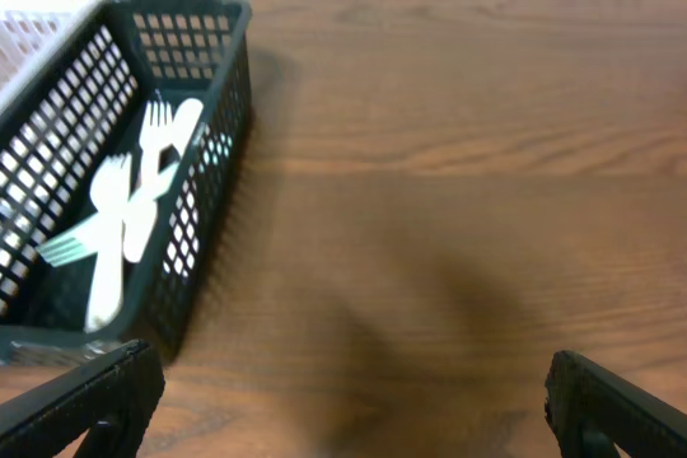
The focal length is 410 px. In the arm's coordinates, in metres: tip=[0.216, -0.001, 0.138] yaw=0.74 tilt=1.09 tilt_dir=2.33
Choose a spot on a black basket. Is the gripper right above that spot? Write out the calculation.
Black basket: pixel (141, 51)
Going straight down, the gripper lands: below the image
Error right in the image ≈ -0.193 m
Error up in the image ≈ 0.315 m
Image right, in the arm's axes = (cos(yaw), sin(yaw)) = (cos(0.74), sin(0.74)) = (0.738, 0.674)
Image up, in the arm's axes = (-sin(yaw), cos(yaw)) = (-0.674, 0.738)
Move = error right * image right + error up * image up = -0.193 * (0.738, 0.674) + 0.315 * (-0.674, 0.738) = (-0.355, 0.102) m
New position = tip + move = (0.216, -0.001) + (-0.355, 0.102) = (-0.139, 0.101) m
Length of the move = sqrt((-0.355)^2 + 0.102^2) = 0.369 m
Lined up (within 0.02 m)? 0.369 >= 0.02, so no
